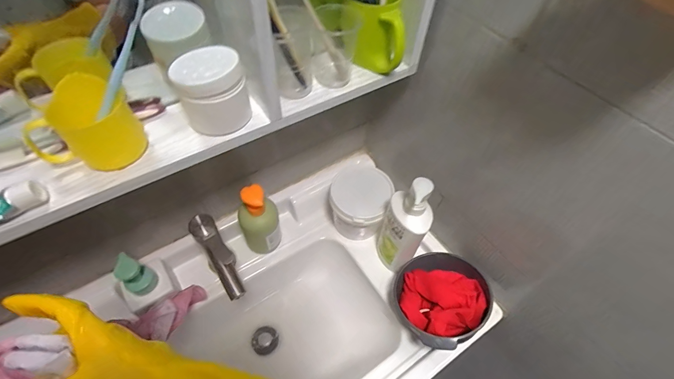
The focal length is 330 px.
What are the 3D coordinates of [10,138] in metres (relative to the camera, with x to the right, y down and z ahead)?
(-0.380, -0.060, 0.385)

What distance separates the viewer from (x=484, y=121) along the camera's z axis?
19.42 inches

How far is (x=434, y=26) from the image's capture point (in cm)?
47.5

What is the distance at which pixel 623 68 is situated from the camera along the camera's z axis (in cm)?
31.0

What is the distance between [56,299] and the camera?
11.12 inches

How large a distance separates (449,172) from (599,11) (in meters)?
0.337

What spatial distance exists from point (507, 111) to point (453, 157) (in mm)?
150

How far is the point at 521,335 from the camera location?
608 millimetres

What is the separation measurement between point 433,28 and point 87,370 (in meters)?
0.545

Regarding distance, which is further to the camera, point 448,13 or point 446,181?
point 446,181

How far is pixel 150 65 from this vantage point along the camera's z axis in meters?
0.476

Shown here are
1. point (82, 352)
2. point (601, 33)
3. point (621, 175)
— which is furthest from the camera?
point (621, 175)

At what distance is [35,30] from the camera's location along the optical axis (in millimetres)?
519

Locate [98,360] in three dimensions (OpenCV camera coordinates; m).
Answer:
(-0.186, 0.134, 0.258)

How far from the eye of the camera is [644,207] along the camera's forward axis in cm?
34.4

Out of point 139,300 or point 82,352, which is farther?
point 139,300

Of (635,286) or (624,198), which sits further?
(635,286)

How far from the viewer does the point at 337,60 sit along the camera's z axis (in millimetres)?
470

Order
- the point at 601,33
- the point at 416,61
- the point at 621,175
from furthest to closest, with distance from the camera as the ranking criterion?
1. the point at 416,61
2. the point at 621,175
3. the point at 601,33

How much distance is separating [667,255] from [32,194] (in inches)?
25.60

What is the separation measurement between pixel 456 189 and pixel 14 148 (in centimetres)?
63.2

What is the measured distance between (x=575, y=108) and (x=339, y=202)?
16.23 inches

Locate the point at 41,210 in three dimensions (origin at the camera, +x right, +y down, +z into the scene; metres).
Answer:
(-0.302, 0.022, 0.338)
